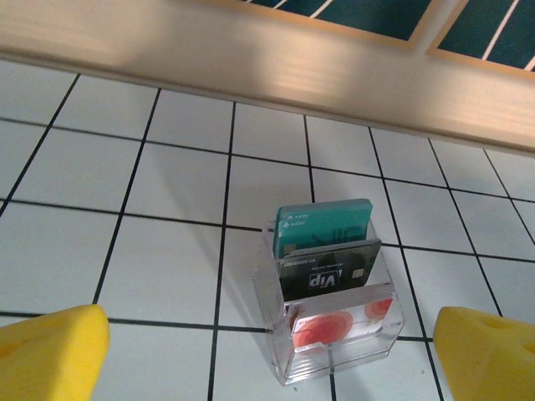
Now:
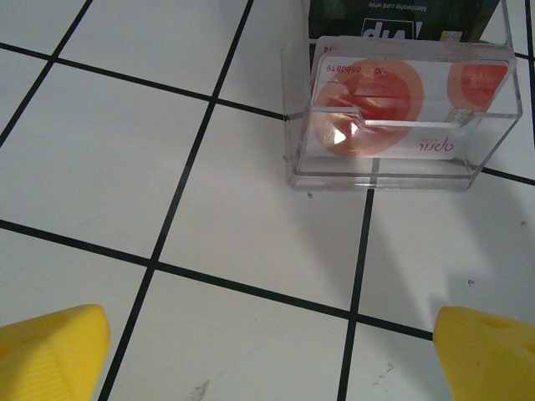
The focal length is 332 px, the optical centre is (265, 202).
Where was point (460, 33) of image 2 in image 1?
[362, 269]
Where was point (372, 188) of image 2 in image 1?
[332, 373]
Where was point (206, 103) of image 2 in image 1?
[211, 331]
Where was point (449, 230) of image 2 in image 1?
[383, 390]
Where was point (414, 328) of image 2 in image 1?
out of view
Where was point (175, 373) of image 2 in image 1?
out of view
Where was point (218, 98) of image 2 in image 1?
[218, 325]
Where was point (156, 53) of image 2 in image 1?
[167, 297]
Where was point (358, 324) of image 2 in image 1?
out of view
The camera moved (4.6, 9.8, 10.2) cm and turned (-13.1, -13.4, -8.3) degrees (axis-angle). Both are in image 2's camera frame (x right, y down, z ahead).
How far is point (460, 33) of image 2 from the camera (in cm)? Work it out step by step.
In image 1: (362, 269)
Lens distortion: small
With the camera's turn undone = (362, 269) rotated by (13.1, 13.4, 8.3) degrees = (444, 215)
Shift in y = 215 − 33 = 182 px
Pixels from centre = 215 − 202 = 13 px
Depth = (focal length × move down − pixels from centre × move ahead) / shift = (332 × 9.8 − 13 × 10.2) / 182 = (3253.6 − 132.6) / 182 = 3121 / 182 = 17.1 cm
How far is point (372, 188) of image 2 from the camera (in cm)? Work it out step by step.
In image 1: (332, 373)
Lens distortion: small
With the camera's turn undone = (332, 373) rotated by (13.1, 13.4, 8.3) degrees = (388, 306)
Shift in y = 306 − 188 = 118 px
Pixels from centre = 306 − 202 = 104 px
Depth = (focal length × move down − pixels from centre × move ahead) / shift = (332 × 9.8 − 104 × 10.2) / 118 = (3253.6 − 1060.8) / 118 = 2192.8 / 118 = 18.6 cm
